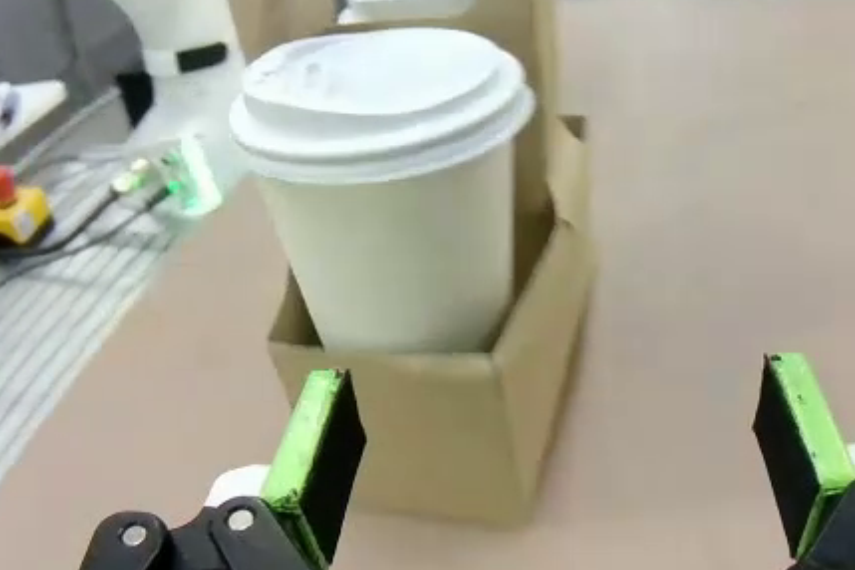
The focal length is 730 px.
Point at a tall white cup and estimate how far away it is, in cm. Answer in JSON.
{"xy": [377, 136], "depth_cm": 17.7}
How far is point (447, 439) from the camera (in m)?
0.234
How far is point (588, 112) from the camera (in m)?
0.563
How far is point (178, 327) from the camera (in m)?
0.381
